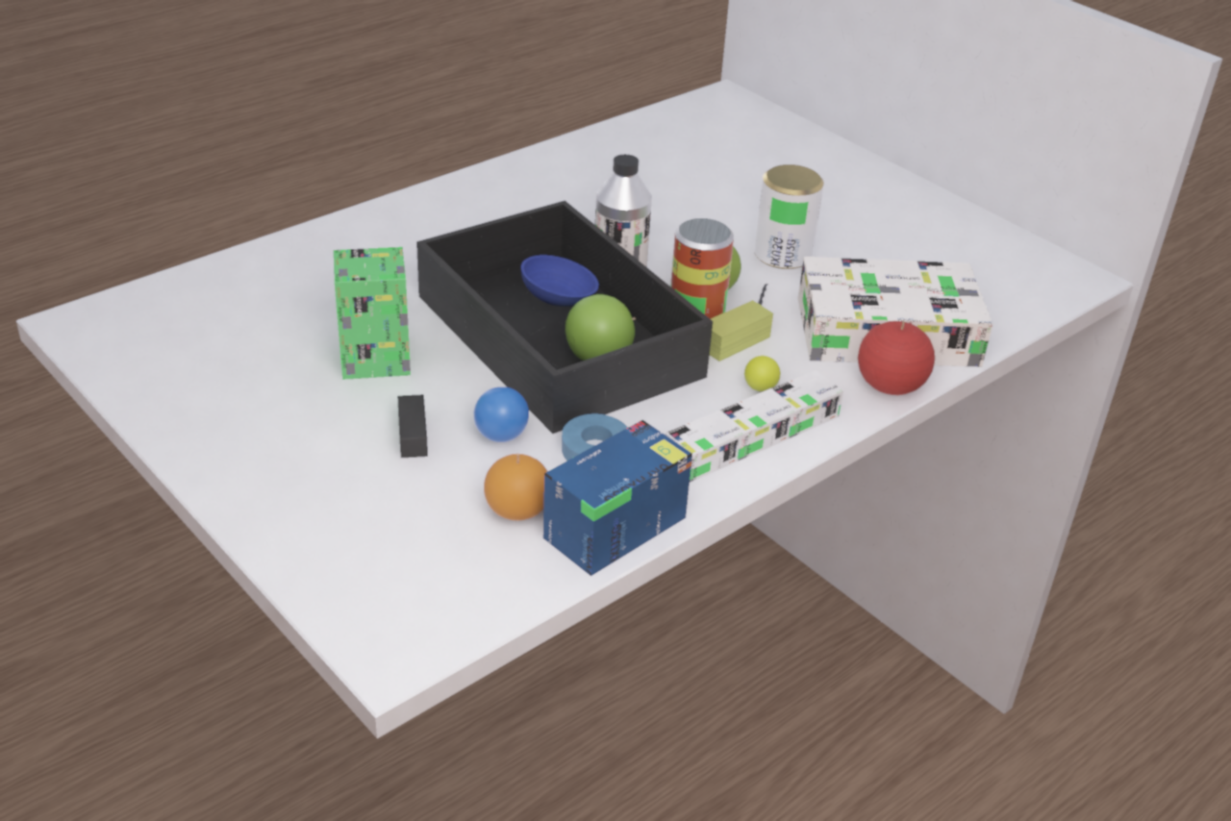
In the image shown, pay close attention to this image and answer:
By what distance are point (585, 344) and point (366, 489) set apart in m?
0.292

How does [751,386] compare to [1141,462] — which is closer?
[751,386]

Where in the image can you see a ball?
(762, 373)

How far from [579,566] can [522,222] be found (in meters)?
0.527

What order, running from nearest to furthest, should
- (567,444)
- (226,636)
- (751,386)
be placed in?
(567,444) < (751,386) < (226,636)

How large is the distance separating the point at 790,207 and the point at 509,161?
17.37 inches

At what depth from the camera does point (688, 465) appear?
1347 millimetres

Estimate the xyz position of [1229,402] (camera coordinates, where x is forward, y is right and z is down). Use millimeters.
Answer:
(2955, 1268, -17)

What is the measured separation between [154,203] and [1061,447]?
2.285 m

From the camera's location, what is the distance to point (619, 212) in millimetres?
1654

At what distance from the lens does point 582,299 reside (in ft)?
5.137

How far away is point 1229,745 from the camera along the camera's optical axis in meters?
2.228

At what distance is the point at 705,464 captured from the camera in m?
1.434

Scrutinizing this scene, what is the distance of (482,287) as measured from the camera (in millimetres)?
1696

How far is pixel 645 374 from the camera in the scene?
4.981ft

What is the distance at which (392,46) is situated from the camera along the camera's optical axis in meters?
4.165

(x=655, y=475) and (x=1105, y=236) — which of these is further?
(x=1105, y=236)

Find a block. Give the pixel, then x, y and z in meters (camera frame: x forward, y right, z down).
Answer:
[413,426], at (1.444, -0.204, 0.016)

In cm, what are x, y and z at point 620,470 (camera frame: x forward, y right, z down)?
(131.6, 0.5, 5.5)
